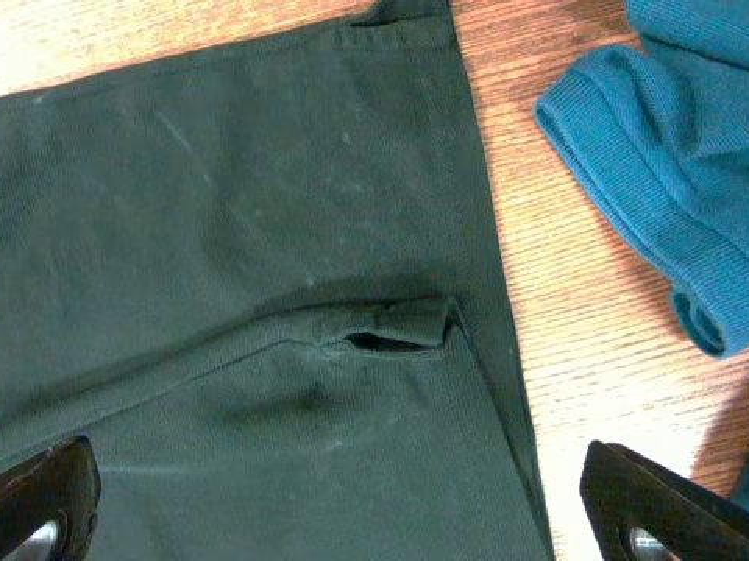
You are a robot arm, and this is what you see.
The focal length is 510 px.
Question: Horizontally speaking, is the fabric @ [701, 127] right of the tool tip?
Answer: Yes

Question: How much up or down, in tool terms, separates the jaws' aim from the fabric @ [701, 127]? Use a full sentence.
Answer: The up/down move of the end effector in its own frame that lines it up with the fabric @ [701, 127] is 0.046 m up.

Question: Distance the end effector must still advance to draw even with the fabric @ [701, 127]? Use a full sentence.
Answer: The remaining forward travel before the fingers are even with the fabric @ [701, 127] is 0.113 m.

